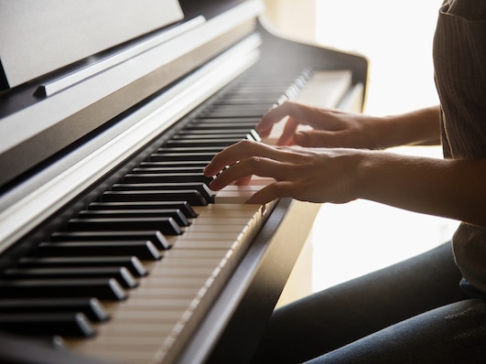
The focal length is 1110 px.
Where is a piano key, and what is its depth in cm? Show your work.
Position in the image: (87, 262)
Opposite edges: (18, 260), (145, 266)
Span in the image = sqrt((145 - 18)^2 + (266 - 260)^2) = 127 px
Physical span: about 9.0 cm
Distance = focal length * physical span / span in the image = 1110 * 9.0 / 127 = 78.7 cm
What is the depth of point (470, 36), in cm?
87.0
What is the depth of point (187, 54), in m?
1.12
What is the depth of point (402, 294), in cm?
101.7
